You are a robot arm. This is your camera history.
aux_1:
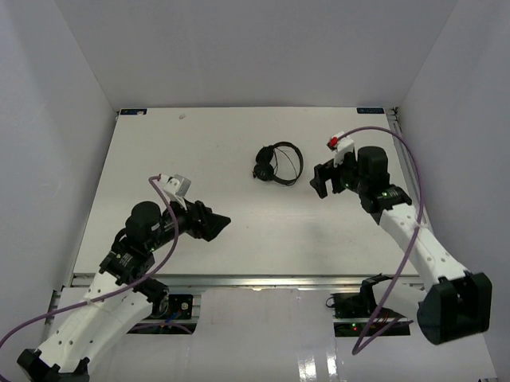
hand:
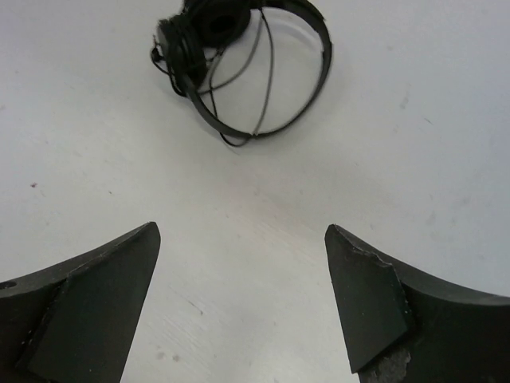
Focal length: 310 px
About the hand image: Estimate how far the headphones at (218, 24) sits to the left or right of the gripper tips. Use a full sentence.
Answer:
With respect to the gripper tips, the lateral displacement of the headphones at (218, 24) is 0.035 meters left.
